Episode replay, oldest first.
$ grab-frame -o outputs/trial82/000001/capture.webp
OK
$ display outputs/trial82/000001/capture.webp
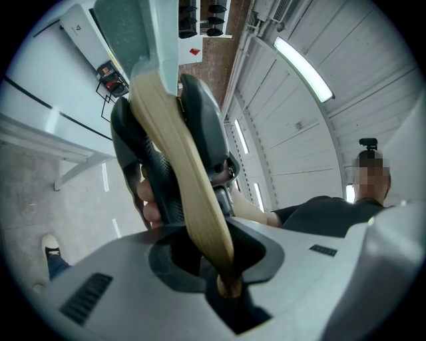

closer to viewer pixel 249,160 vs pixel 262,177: Pixel 262,177.
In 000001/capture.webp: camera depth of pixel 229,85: 2.60 meters.
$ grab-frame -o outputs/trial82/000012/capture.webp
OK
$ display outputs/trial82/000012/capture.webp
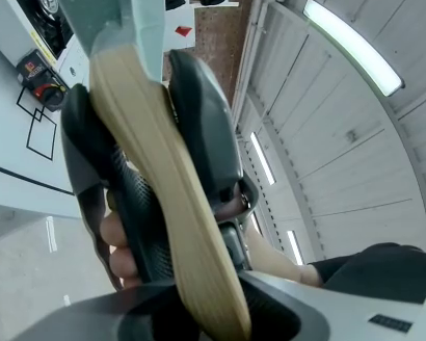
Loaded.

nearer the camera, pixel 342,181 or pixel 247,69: Pixel 342,181.
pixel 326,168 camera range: 1.96 meters.
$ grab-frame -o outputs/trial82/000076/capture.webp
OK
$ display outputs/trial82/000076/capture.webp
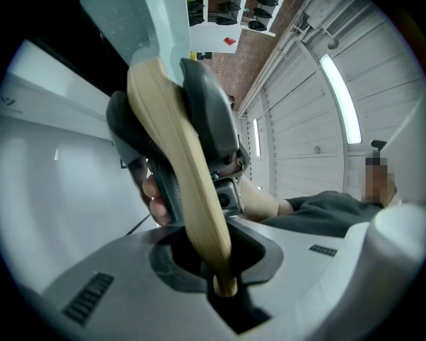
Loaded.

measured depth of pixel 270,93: 2.28 meters.
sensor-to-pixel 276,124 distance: 2.38 meters.
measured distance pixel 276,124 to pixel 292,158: 1.08 meters.
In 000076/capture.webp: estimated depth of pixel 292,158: 1.96 meters.
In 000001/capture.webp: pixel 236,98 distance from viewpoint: 2.88 meters.
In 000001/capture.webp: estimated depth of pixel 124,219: 1.07 meters.
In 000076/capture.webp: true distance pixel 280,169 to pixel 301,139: 1.00 meters.
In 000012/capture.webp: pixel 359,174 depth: 1.44 meters.
